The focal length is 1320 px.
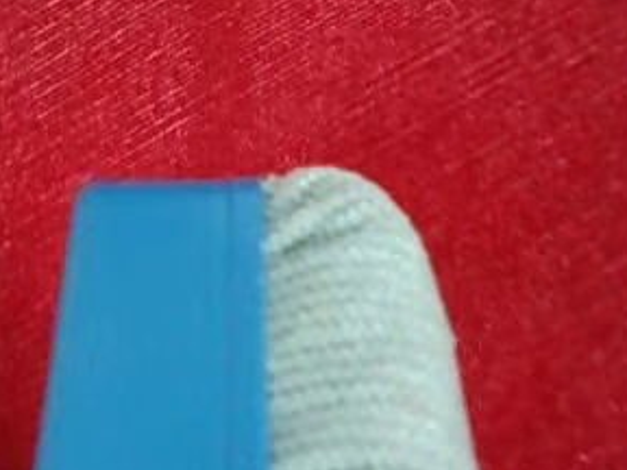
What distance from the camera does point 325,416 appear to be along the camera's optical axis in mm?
91

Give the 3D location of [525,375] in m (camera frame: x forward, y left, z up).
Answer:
(0.208, -0.032, -0.022)

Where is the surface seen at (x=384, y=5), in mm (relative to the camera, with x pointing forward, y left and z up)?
(197, -10, 33)

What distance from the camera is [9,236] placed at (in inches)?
7.91

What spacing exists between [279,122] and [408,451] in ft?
0.375

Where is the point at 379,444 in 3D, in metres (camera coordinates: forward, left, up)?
(0.090, -0.004, -0.014)

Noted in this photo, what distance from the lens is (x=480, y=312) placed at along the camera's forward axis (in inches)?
8.12

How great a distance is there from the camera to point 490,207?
0.667 ft

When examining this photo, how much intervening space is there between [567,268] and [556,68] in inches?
1.18

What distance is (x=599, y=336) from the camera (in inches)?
8.18

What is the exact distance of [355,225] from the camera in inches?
4.11

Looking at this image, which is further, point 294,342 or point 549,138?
point 549,138

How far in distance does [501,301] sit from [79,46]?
7.4 centimetres

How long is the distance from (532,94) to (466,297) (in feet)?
0.104

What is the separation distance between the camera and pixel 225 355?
0.302 feet

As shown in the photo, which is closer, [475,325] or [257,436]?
[257,436]

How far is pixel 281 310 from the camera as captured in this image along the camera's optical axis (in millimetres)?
98

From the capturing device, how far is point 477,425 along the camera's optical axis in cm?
21.0

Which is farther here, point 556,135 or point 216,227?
point 556,135

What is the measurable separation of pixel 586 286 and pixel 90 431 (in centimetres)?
13.1
